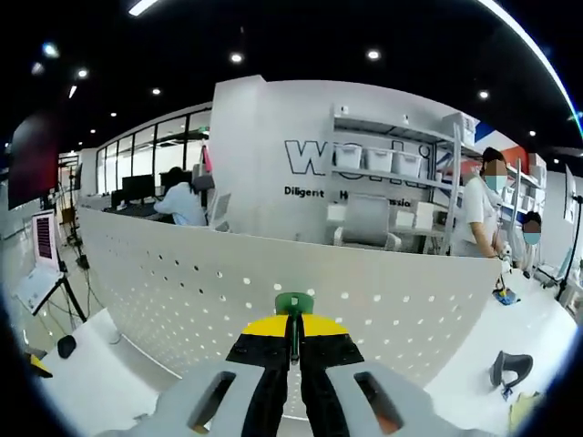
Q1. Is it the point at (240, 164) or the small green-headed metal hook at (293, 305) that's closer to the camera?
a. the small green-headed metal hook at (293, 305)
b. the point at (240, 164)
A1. a

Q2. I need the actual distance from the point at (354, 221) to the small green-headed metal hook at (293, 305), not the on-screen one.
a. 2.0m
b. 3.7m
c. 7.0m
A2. a

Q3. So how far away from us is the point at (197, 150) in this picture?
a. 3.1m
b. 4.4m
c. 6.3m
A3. a

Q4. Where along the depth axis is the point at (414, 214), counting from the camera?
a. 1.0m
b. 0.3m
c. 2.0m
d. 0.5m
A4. c

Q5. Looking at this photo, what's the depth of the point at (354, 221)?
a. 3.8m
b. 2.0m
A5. b

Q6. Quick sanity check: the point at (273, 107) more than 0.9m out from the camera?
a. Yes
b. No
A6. a

